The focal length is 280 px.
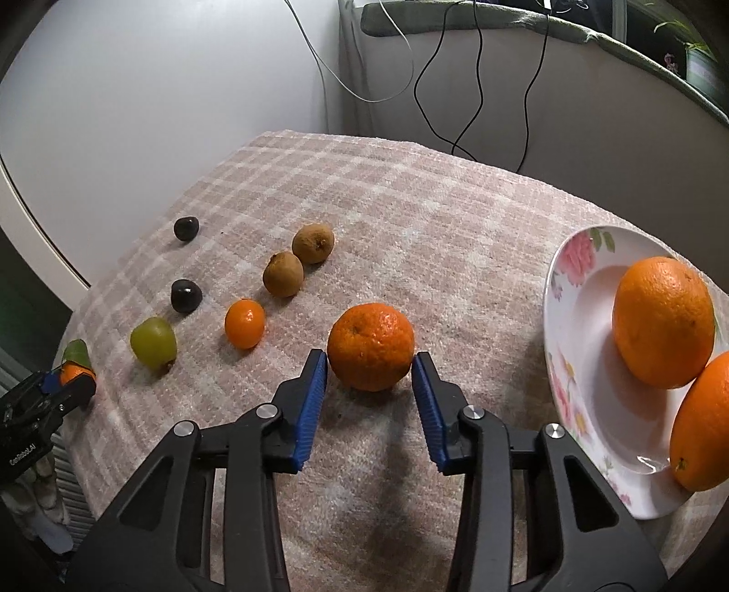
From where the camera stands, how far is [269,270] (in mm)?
161

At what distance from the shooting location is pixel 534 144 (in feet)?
1.328

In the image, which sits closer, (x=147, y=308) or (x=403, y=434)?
(x=403, y=434)

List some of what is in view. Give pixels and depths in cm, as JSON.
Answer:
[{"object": "green fruit", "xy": [153, 342], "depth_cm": 13.3}, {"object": "floral plate", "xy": [574, 364], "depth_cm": 10.2}, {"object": "checked blanket", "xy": [433, 218], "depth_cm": 19.8}, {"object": "small mandarin", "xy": [244, 323], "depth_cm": 14.3}]

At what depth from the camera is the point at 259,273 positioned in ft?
0.613

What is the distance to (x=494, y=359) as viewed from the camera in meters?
0.130

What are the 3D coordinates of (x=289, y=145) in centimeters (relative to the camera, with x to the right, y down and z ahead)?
(-9.6, -17.8, 31.1)

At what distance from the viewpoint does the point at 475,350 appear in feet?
0.443

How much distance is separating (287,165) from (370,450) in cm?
27.9

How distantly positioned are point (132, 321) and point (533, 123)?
0.621 meters

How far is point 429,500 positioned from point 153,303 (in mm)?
233

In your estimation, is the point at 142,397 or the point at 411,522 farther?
the point at 142,397

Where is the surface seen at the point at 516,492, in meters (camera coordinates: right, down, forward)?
(0.066, 0.090, 0.086)

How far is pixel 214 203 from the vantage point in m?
0.256

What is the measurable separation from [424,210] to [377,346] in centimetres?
13.4

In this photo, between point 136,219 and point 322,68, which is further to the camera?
point 322,68

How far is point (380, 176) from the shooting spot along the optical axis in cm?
24.0

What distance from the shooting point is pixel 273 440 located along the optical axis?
2.66 inches
